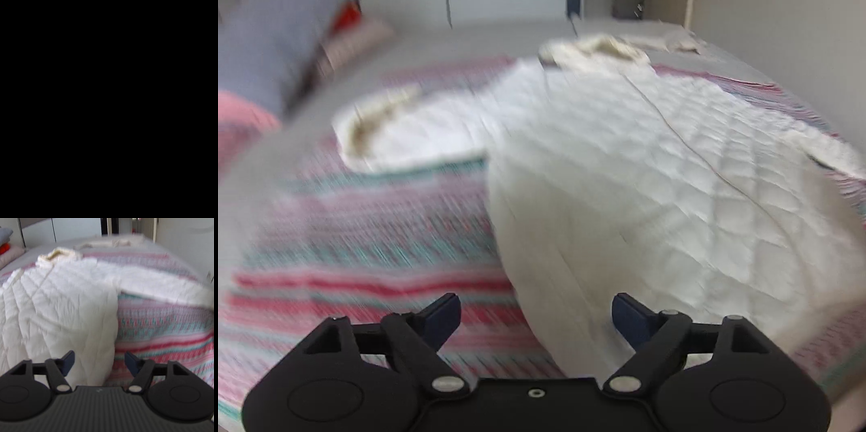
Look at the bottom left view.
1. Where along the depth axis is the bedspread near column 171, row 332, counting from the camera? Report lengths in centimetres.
roughly 22.5 centimetres
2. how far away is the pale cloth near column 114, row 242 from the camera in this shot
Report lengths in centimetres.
roughly 74.3 centimetres
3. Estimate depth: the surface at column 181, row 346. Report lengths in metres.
roughly 0.200 metres
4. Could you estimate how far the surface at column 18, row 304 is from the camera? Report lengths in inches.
roughly 11.2 inches
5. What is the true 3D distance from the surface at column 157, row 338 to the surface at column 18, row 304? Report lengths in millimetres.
roughly 371 millimetres
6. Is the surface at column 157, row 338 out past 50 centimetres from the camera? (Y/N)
N
